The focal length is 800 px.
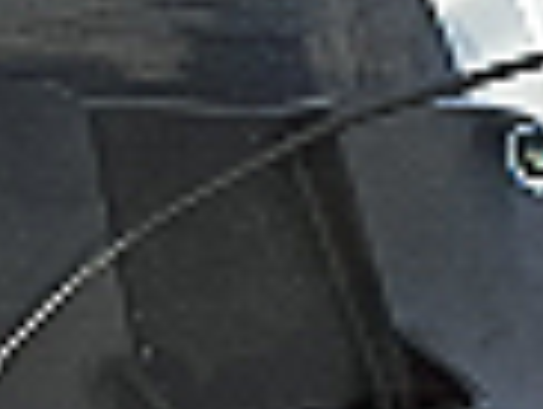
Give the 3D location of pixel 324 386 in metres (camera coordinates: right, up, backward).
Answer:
(0.035, -0.124, -0.547)

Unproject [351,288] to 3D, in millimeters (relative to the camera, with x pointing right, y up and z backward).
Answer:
(55, -62, -592)

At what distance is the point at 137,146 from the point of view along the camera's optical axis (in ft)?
1.891

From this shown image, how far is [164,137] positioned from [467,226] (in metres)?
0.239

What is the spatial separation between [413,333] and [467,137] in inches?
7.48

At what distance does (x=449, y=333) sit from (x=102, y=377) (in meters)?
0.266

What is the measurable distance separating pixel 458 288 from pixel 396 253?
0.056 metres

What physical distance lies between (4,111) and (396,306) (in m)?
0.296

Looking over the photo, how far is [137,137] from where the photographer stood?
582 mm

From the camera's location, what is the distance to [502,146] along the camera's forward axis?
706 millimetres

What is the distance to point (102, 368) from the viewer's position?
44.0cm

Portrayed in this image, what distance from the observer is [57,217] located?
470 millimetres

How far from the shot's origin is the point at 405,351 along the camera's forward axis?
1.849ft

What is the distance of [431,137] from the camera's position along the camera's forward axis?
67.0cm

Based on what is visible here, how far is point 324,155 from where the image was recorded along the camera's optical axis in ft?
2.053

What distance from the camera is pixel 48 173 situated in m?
0.481

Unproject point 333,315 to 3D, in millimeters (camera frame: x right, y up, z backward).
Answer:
(43, -80, -582)
